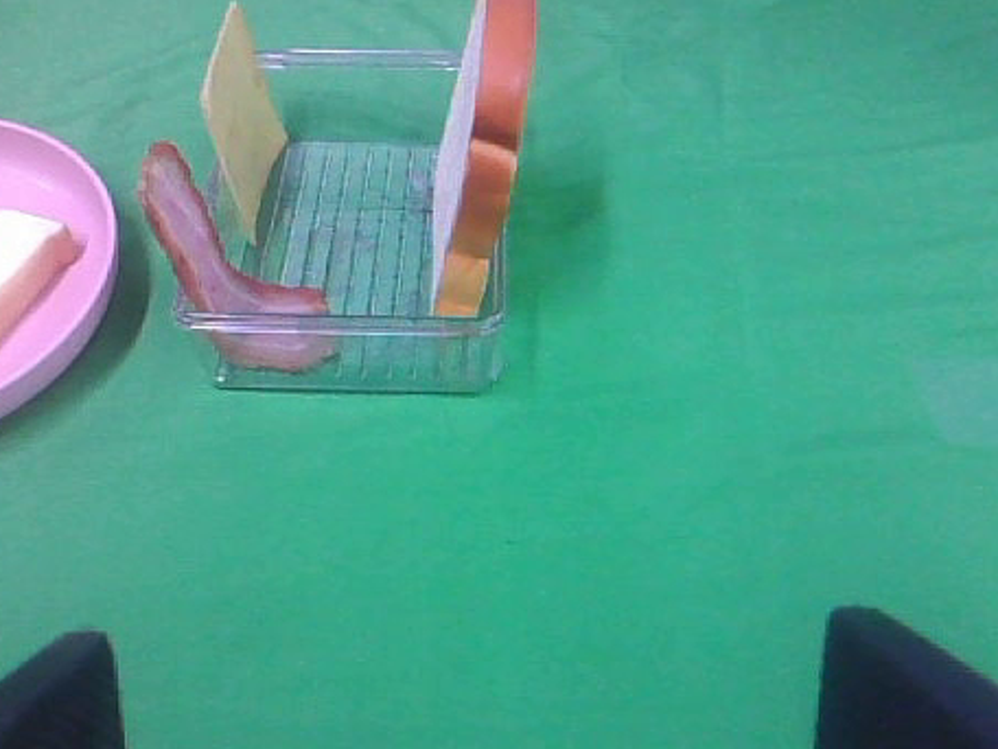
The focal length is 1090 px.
Would you need to slide right to line up with the reddish-pink bacon strip at pixel (217, 287)? Nope
What is the depth value of the reddish-pink bacon strip at pixel (217, 287)? Roughly is fine. 45cm
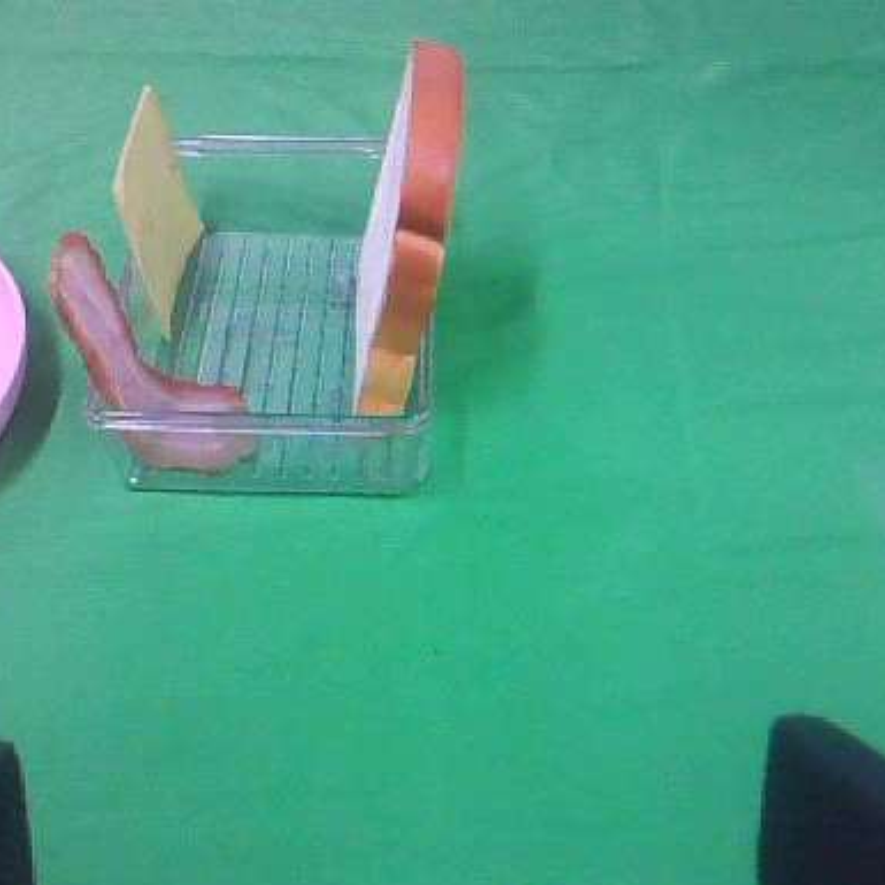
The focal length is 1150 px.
Would you need to slide right to line up with the reddish-pink bacon strip at pixel (88, 304)? Nope
What is the depth value of the reddish-pink bacon strip at pixel (88, 304)? Roughly is fine. 43cm
